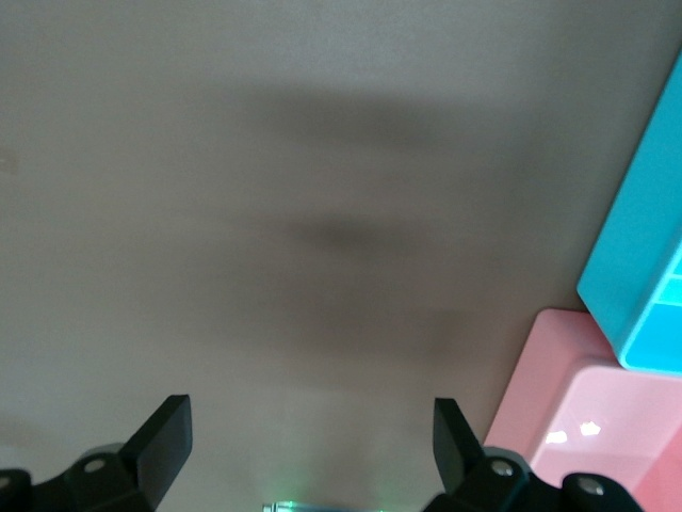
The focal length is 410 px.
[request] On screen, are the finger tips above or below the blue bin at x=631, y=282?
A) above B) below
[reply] B
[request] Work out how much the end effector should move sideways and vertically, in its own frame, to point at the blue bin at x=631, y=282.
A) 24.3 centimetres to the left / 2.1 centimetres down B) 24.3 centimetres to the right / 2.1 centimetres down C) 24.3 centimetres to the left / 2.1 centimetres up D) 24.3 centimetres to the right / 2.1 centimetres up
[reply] D
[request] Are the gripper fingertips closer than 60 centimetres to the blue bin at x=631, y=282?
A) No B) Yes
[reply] B
